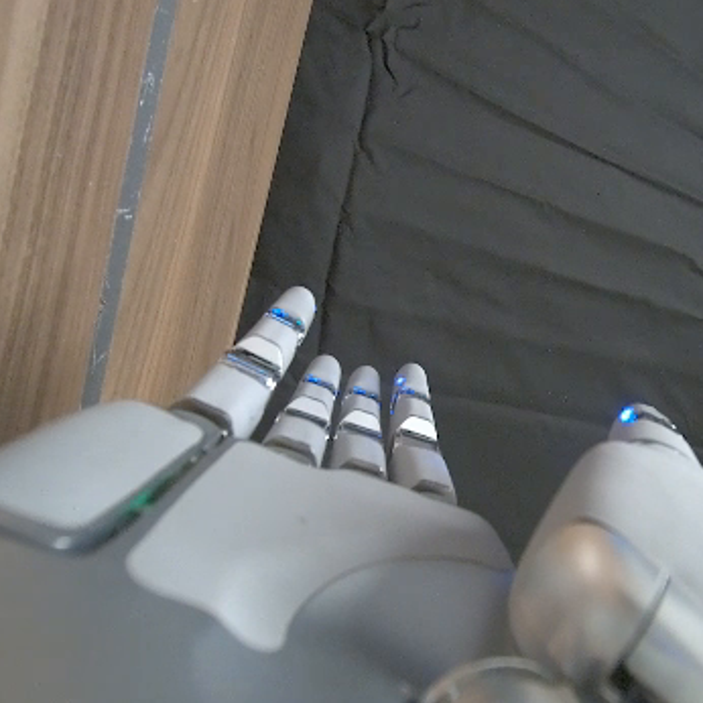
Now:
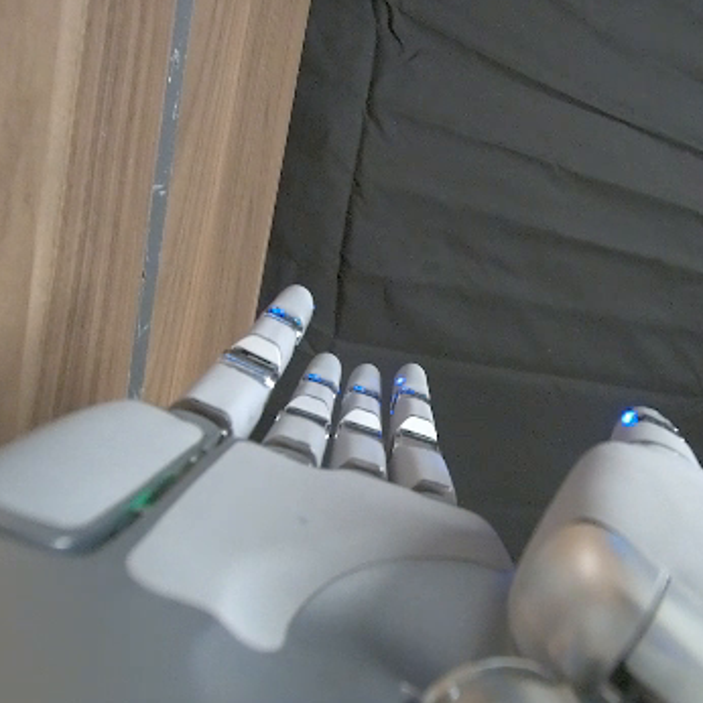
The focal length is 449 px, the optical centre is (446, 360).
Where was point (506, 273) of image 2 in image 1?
[494, 307]
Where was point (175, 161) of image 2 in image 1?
[145, 185]
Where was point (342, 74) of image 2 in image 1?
[335, 106]
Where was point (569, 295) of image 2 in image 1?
[557, 332]
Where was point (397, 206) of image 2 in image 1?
[385, 237]
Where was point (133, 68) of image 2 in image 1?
[97, 89]
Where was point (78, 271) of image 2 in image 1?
[20, 297]
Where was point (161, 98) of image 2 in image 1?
[130, 121]
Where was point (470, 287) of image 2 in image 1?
[457, 320]
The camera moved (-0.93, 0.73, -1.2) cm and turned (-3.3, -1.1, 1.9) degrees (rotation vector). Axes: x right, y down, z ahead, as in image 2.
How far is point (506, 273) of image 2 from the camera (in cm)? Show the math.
In image 1: (494, 307)
Lens distortion: small
With the camera's turn undone = (494, 307) rotated by (3.3, 1.1, -1.9) degrees = (501, 279)
Parallax in y = 279 - 273 = 6 px, too small to triangulate
Depth by eye: about 68.3 cm
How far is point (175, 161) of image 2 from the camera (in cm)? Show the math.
In image 1: (145, 185)
Lens distortion: small, but non-square pixels can throw off triangulation
Depth by eye: about 25.7 cm
